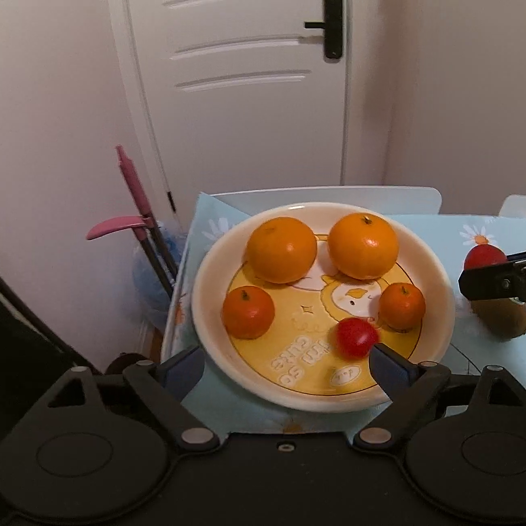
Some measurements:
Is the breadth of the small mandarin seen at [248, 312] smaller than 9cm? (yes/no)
yes
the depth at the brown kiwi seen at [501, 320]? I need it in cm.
approx. 20.7cm
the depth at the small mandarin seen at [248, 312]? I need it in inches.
approx. 8.4in
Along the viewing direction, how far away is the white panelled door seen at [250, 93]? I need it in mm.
approx. 965mm
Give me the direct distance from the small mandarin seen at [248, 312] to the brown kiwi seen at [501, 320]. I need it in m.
approx. 0.209m
